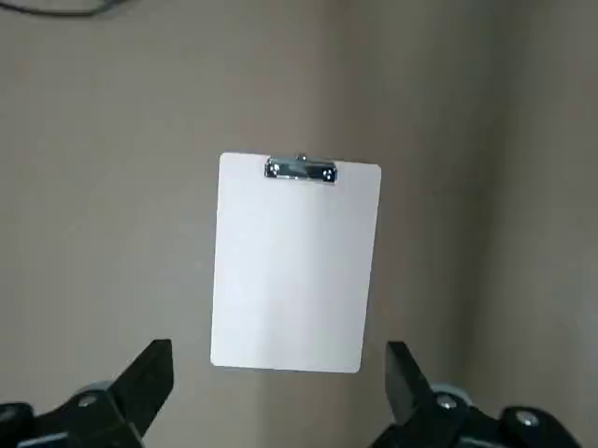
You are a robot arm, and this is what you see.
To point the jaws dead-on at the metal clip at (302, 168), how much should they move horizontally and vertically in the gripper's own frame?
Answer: right by 0.4 centimetres, up by 8.9 centimetres
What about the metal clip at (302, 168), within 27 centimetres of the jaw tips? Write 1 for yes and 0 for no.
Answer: 0
